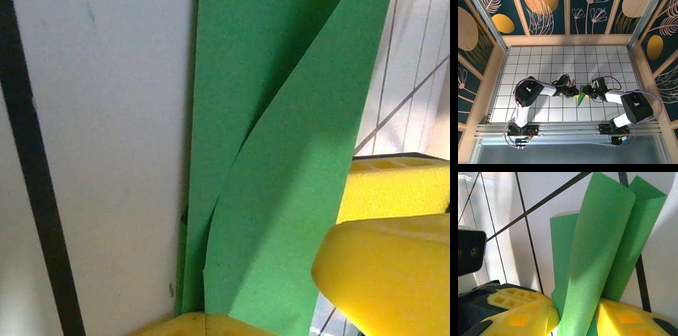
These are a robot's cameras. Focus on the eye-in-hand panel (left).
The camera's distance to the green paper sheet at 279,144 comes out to 97 millimetres.
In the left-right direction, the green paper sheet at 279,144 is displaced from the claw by 19 millimetres right.
